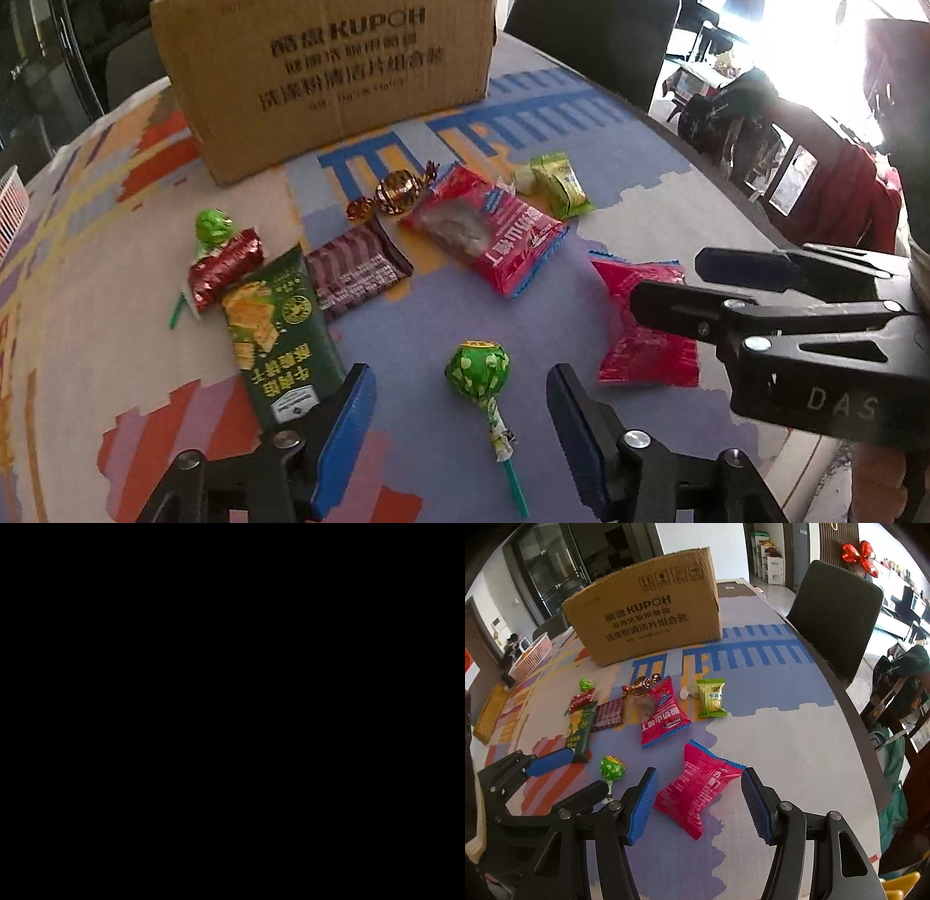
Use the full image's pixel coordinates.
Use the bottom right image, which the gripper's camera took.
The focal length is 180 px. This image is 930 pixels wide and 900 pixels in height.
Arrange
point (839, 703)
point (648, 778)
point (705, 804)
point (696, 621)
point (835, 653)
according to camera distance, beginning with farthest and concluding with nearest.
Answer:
1. point (835, 653)
2. point (696, 621)
3. point (839, 703)
4. point (705, 804)
5. point (648, 778)

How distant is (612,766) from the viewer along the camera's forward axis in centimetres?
15.4

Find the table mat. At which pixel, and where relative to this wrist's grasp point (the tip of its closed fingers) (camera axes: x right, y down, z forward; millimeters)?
(756, 726), offset (55, -33, 45)

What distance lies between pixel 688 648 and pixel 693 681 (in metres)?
0.077

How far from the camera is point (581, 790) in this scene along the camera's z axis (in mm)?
105

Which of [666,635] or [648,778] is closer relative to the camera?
[648,778]

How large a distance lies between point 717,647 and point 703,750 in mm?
174

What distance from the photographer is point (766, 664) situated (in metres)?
0.218

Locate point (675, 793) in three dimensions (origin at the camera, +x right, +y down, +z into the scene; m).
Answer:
(-0.020, 0.056, 0.133)

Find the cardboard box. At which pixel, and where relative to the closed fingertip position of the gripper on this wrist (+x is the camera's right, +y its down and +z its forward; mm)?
(651, 610), offset (-69, -192, 77)

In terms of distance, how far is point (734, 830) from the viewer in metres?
0.125

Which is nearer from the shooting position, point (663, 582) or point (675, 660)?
point (663, 582)

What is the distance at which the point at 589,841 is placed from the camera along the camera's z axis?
130mm

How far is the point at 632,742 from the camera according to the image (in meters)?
0.189

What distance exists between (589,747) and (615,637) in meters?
0.172

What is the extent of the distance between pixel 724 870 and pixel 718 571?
60.21 inches

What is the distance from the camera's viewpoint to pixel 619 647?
25.5cm

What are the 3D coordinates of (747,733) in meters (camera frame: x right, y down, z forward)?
(0.046, 0.011, 0.173)

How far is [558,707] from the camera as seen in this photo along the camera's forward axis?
0.854 feet
